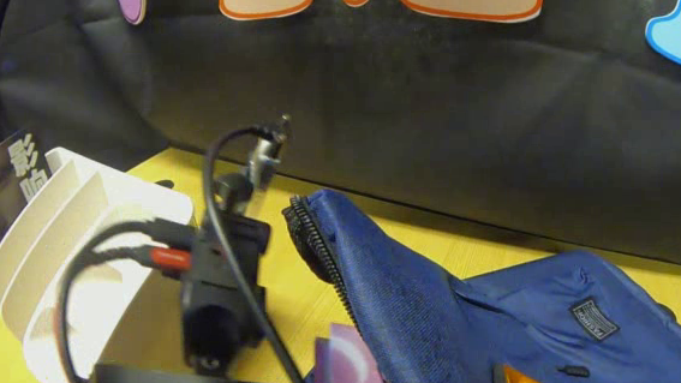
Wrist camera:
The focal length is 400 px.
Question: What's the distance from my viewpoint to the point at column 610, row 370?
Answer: 0.213 m

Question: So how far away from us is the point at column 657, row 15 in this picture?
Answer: 0.255 m

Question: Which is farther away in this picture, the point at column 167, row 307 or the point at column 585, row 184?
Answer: the point at column 585, row 184

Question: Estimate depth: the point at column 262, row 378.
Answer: 0.347 m

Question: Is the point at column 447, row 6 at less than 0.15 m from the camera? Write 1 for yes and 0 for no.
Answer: 0

